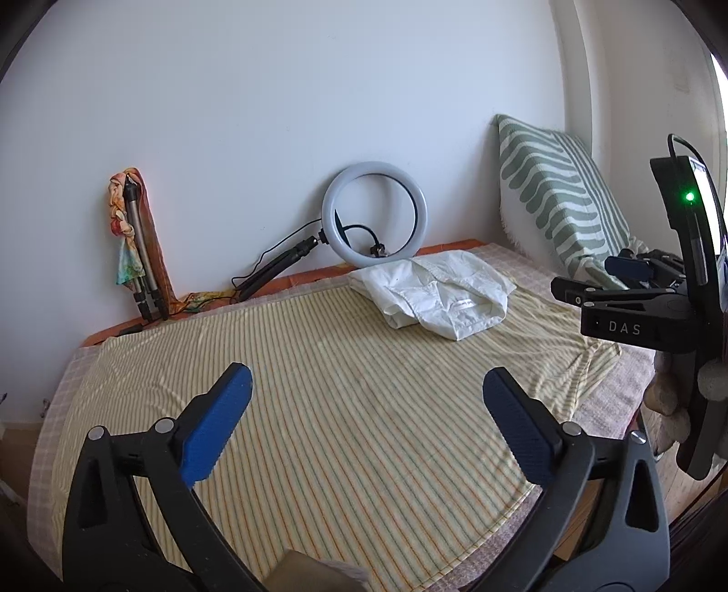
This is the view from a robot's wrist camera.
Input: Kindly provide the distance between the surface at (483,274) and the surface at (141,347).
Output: 0.663 metres
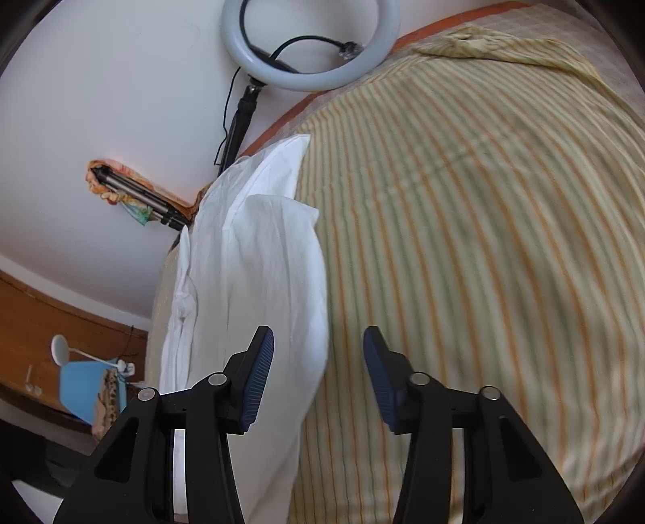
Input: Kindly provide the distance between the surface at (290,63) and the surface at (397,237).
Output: 0.327 metres
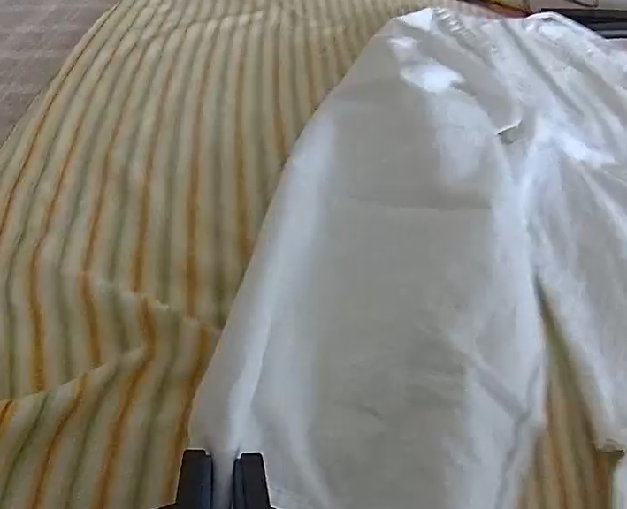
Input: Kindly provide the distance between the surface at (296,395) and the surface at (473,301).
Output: 0.056 metres
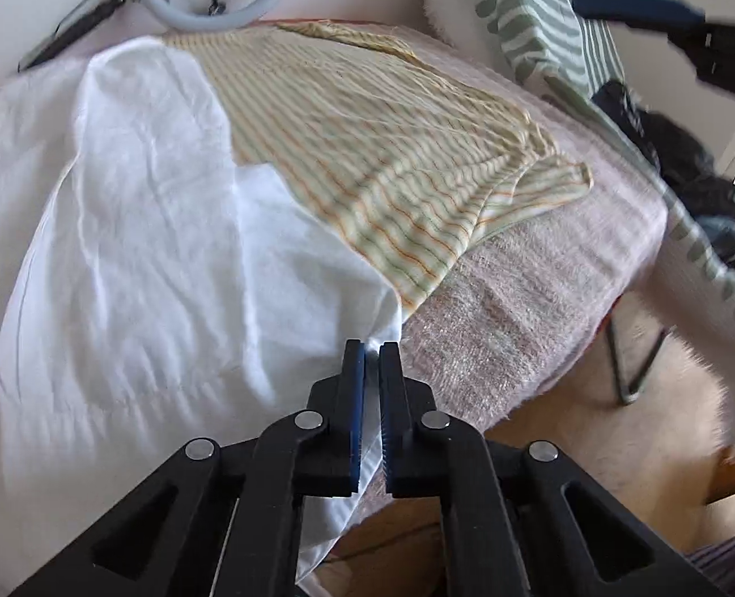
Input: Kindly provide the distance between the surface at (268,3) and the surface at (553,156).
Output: 0.435 metres
